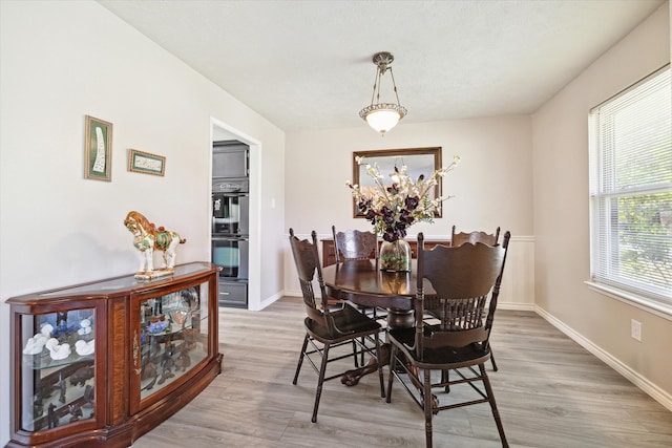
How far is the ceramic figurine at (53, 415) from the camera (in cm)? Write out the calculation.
Edges: (51, 403), (52, 428)
Real span: about 12.1 cm
Span in the image = sqrt((52 - 51)^2 + (428 - 403)^2) = 25 px
Focal length: about 300 px
Depth = focal length * real span / span in the image = 300 * 12.1 / 25 = 145.2 cm
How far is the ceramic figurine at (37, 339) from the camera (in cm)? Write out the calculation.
Edges: (51, 324), (26, 355)
Real span: about 18.7 cm
Span in the image = sqrt((51 - 26)^2 + (355 - 324)^2) = 40 px
Depth = focal length * real span / span in the image = 300 * 18.7 / 40 = 140.2 cm
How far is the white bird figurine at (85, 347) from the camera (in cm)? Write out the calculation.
Edges: (74, 347), (94, 347)
Real span: about 9.9 cm
Span in the image = 94 - 74 = 20 px
Depth = focal length * real span / span in the image = 300 * 9.9 / 20 = 148.5 cm
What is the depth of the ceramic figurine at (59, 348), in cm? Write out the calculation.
Edges: (45, 347), (70, 347)
Real span: about 12.3 cm
Span in the image = 70 - 45 = 25 px
Depth = focal length * real span / span in the image = 300 * 12.3 / 25 = 147.6 cm
